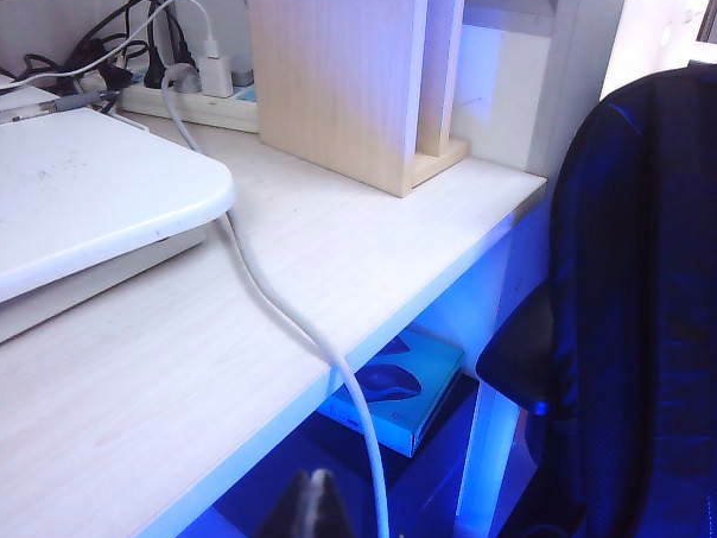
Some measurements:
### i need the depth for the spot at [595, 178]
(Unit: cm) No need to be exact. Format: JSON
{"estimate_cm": 39}

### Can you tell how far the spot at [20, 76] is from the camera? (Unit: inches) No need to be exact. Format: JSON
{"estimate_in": 26}

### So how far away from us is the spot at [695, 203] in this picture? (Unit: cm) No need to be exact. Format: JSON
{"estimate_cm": 38}

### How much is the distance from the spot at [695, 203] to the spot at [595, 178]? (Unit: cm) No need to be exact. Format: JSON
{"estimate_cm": 7}

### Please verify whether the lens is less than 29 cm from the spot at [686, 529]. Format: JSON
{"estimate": false}

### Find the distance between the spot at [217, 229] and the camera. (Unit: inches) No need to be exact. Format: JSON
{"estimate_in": 17}

